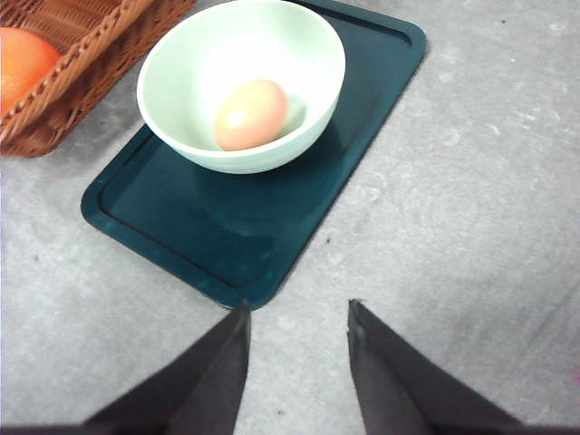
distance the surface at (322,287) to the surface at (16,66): 268 millimeters
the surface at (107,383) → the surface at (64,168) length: 172 millimeters
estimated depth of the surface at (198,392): 77 millimeters
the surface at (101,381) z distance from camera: 248 millimeters
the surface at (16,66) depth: 294 millimeters
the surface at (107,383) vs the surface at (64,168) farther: the surface at (64,168)
